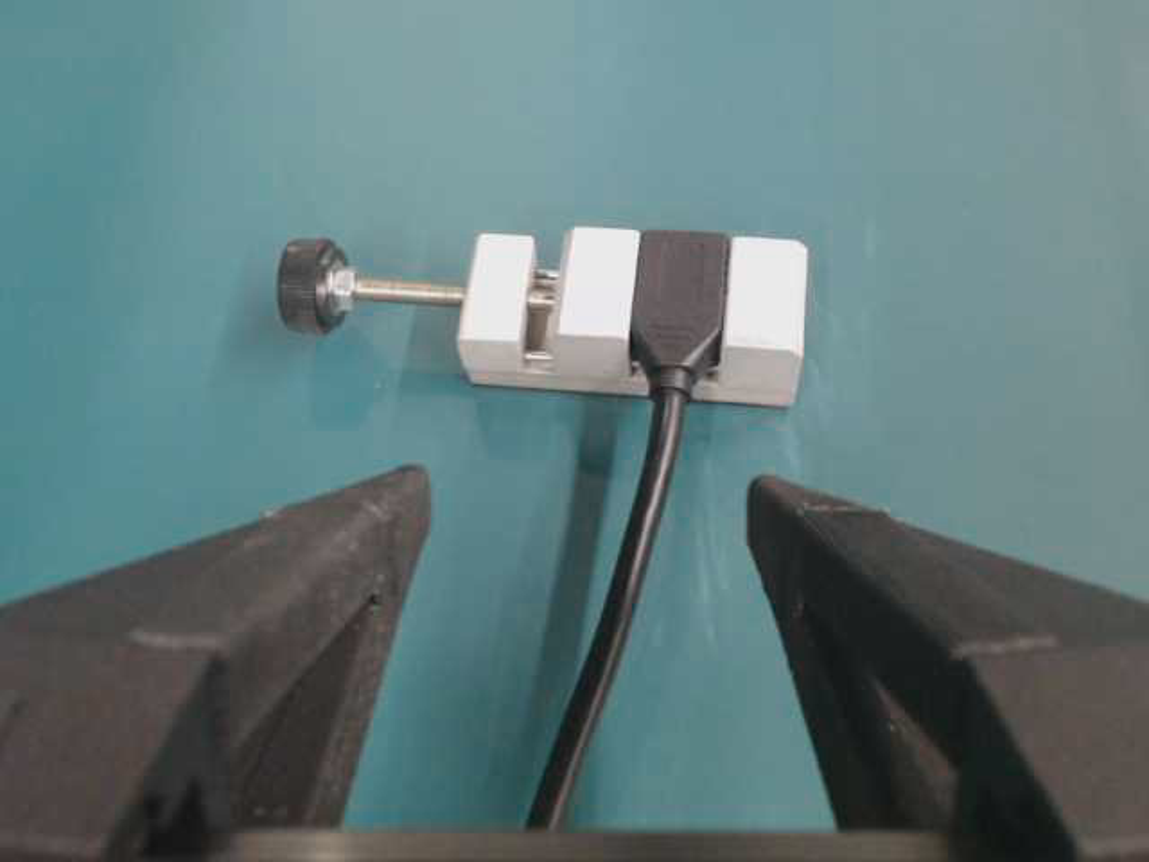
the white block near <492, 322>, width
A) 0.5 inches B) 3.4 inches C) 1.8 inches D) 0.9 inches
A)
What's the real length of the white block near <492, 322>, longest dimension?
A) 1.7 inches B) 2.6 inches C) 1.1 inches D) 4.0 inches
C)
